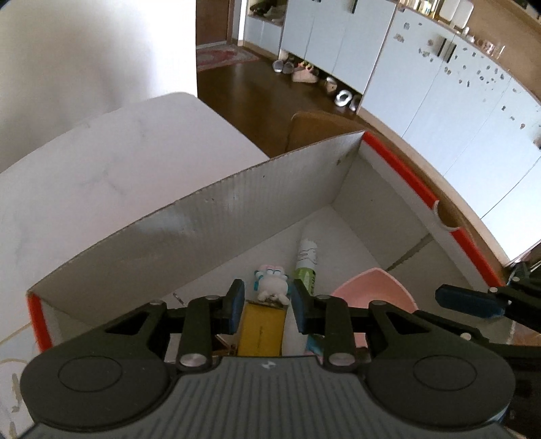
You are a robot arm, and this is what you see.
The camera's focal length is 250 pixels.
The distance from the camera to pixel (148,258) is 0.5 ft.
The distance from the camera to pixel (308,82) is 6.4 ft.
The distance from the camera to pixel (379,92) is 4.8 ft.
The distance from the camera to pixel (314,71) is 6.1 ft.
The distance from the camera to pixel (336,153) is 0.6 ft.
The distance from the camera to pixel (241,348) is 0.5 ft.
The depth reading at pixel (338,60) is 5.1 ft.
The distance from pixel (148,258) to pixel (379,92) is 6.0 ft.
